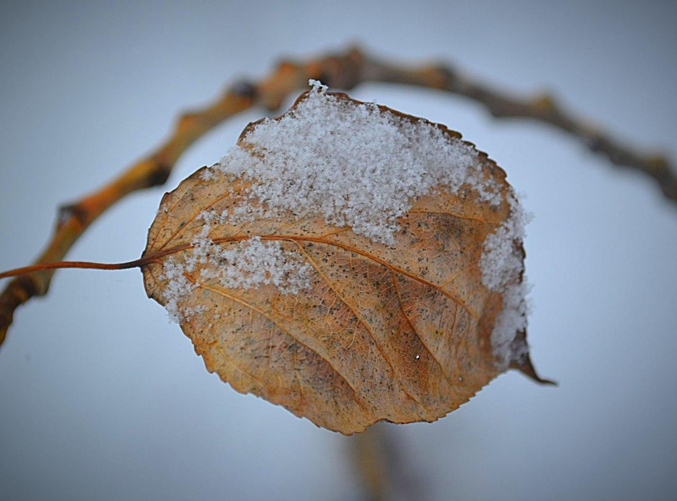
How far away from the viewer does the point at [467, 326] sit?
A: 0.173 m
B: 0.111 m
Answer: B
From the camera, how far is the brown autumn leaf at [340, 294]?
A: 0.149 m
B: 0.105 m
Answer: B
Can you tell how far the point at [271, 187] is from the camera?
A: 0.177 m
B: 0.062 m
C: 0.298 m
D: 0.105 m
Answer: D
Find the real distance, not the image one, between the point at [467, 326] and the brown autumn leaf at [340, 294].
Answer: 0.020 m
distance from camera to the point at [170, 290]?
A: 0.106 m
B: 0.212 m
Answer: A
